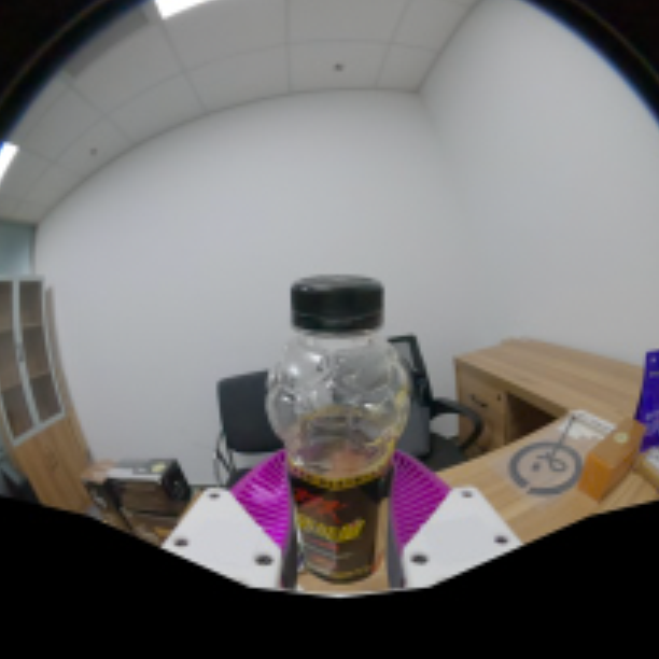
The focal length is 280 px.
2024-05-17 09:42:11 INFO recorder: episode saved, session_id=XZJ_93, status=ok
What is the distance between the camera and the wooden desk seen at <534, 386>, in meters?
0.69 m
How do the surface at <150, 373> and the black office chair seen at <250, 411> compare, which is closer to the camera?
the black office chair seen at <250, 411>
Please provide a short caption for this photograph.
Gripper at a bottle in an office
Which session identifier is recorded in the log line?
XZJ_93
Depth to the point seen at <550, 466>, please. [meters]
0.34 m
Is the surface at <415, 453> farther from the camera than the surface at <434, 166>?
no
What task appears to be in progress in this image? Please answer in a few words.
Grasping a bottle
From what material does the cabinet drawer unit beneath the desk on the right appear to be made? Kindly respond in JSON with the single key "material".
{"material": "wood"}
